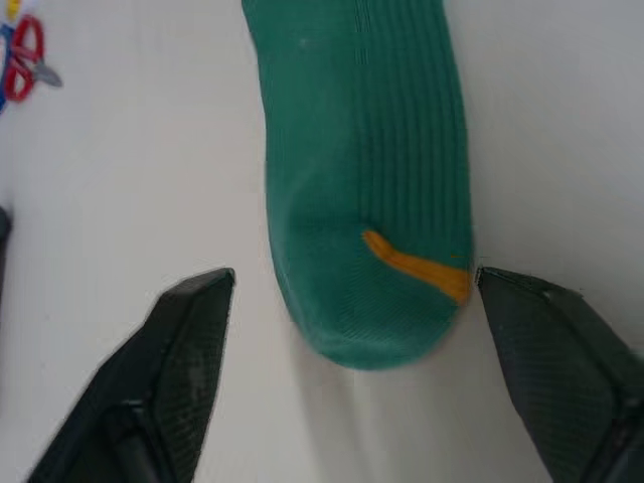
Prompt: Is the point at x=337, y=396 less than 2 inches out from the lens? Reply YES or NO.
Response: NO.

Prompt: Depth difference? the point at x=359, y=268 vs. the point at x=497, y=299. [inches]
Response: ~0.9 inches.

Prompt: Depth-wise, the point at x=417, y=188 or the point at x=206, y=415: which comes first?
Response: The point at x=206, y=415.

Prompt: the depth at the point at x=368, y=212 in inches?
Response: ~4.5 inches.

Prompt: What's the distance from my viewpoint to the point at x=312, y=466 in inches?
Response: ~5.8 inches.

